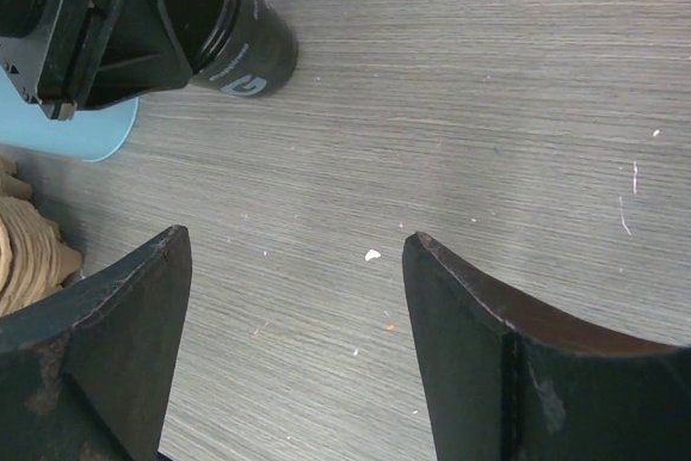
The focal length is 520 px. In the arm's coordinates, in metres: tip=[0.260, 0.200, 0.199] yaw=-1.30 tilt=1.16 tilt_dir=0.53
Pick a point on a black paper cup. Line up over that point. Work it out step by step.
Black paper cup: pixel (236, 37)
Going straight down, the gripper lands at: (458, 267)
Error right in the picture ≈ -0.098 m
Error up in the picture ≈ 0.133 m
Picture right, in the arm's axes = (cos(yaw), sin(yaw)) = (cos(-1.30), sin(-1.30)) = (0.267, -0.964)
Picture up, in the arm's axes = (-sin(yaw), cos(yaw)) = (0.964, 0.267)
Move = error right * picture right + error up * picture up = -0.098 * (0.267, -0.964) + 0.133 * (0.964, 0.267) = (0.102, 0.130) m
Target = tip + move = (0.260, 0.200) + (0.102, 0.130) = (0.362, 0.330) m
Distance to move = sqrt(0.102^2 + 0.130^2) = 0.165 m
Lined up before moving (within 0.02 m)? 0.165 >= 0.02, so no
